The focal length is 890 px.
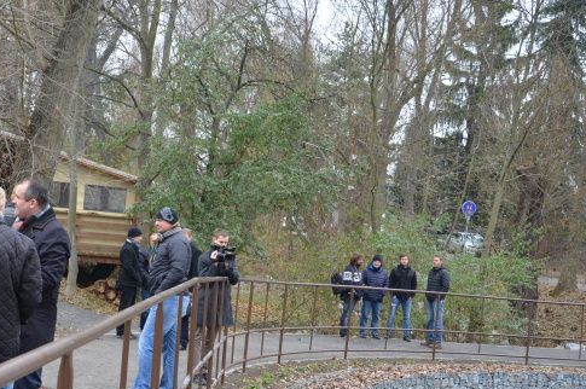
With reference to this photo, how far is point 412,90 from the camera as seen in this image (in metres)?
25.8

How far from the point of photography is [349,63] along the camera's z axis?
25061 mm

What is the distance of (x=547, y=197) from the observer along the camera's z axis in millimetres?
29394

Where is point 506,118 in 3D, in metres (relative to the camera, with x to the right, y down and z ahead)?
(6.52, -2.29, 28.15)

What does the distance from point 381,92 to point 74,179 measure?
9898 millimetres

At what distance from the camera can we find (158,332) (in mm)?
4525

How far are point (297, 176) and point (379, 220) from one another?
638cm

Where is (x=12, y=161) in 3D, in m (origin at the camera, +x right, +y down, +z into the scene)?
(-5.53, -0.67, 17.34)

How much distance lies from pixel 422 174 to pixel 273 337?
49.5ft

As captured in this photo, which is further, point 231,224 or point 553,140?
point 553,140

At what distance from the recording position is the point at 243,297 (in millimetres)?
17814

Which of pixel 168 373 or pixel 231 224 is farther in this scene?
pixel 231 224

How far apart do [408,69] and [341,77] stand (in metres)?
2.25

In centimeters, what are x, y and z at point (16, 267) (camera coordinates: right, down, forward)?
(-147, 39, 465)

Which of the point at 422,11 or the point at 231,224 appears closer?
the point at 231,224

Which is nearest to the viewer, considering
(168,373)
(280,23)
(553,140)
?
(168,373)

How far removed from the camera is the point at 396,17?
81.0 feet

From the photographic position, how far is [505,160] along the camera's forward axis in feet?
89.7

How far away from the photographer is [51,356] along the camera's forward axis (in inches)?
94.4

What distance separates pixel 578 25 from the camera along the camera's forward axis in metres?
34.3

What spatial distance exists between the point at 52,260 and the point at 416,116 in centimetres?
2295

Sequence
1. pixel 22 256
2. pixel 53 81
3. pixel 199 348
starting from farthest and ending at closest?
pixel 53 81
pixel 199 348
pixel 22 256

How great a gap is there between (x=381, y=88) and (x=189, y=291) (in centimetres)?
2011
